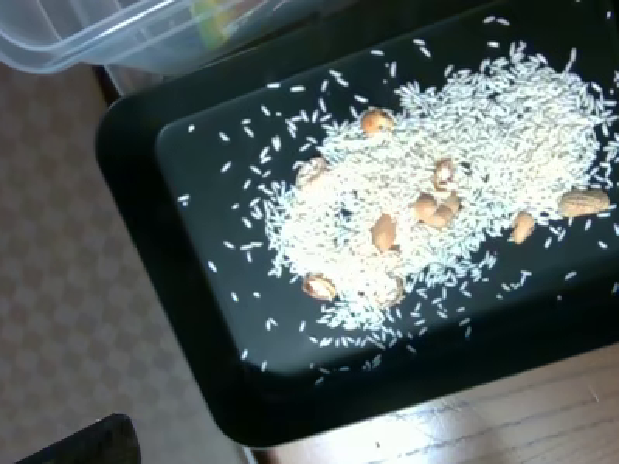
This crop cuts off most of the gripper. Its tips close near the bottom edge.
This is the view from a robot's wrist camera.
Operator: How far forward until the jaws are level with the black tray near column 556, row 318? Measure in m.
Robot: 0.179 metres
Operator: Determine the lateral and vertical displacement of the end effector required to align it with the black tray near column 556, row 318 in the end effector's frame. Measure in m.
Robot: 0.099 metres right, then 0.069 metres down
